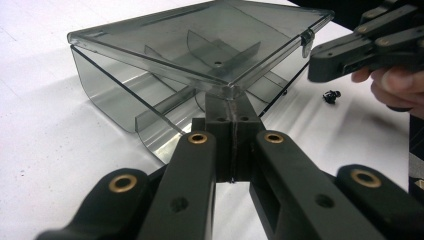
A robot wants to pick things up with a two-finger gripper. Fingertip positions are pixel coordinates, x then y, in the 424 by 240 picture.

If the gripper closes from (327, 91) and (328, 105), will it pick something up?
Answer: Yes

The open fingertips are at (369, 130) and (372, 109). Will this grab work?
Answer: No

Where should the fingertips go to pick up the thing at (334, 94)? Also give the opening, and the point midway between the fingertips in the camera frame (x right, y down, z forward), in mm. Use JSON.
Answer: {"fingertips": [[312, 86], [348, 110]], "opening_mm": 47, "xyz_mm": [136, -26, 251]}

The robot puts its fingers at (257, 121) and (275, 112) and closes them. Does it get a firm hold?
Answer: No

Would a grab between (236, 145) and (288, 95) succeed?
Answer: Yes

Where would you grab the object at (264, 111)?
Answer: [[254, 108], [279, 125]]

